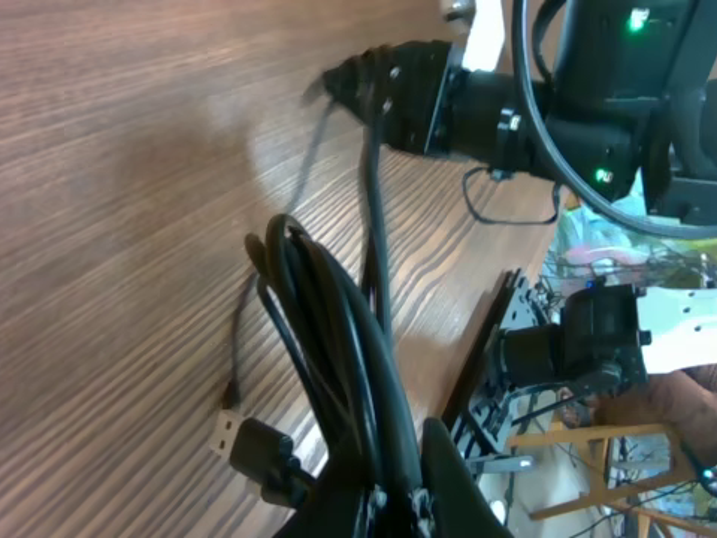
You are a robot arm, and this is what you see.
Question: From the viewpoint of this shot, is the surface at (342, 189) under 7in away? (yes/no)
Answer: no

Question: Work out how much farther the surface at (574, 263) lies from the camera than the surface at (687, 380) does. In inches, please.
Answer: around 47.0in

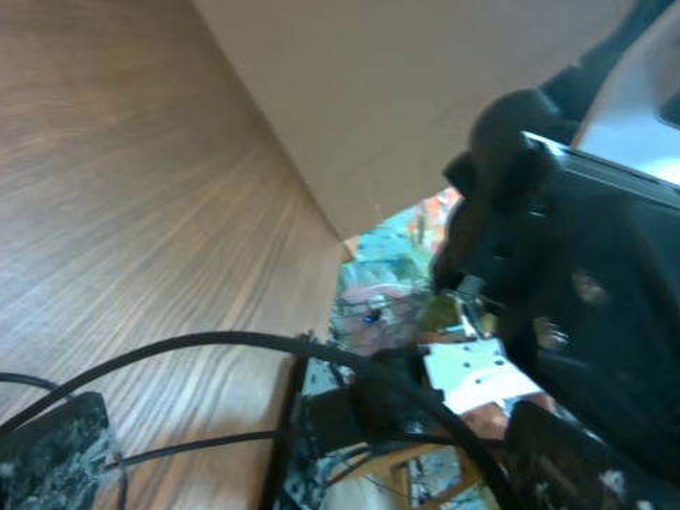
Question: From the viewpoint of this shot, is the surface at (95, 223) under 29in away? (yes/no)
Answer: yes

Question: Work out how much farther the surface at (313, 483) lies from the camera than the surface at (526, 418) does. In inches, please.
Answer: around 13.9in

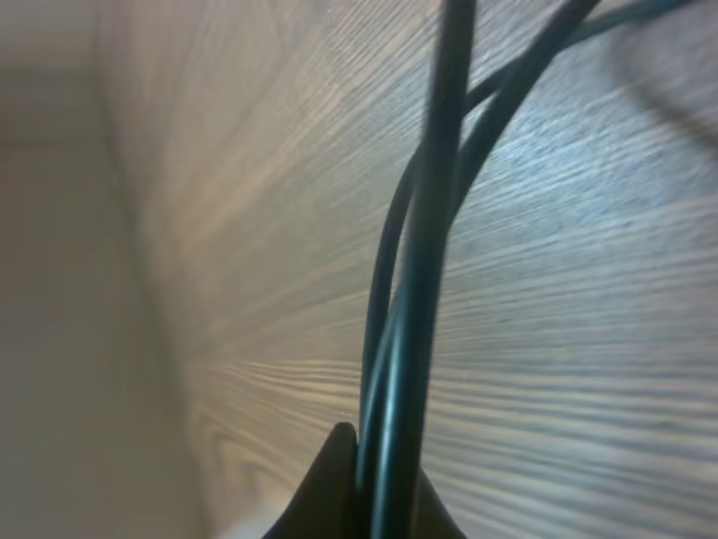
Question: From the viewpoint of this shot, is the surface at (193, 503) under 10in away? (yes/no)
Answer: no

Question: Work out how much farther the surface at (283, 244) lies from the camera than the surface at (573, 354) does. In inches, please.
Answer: around 6.5in

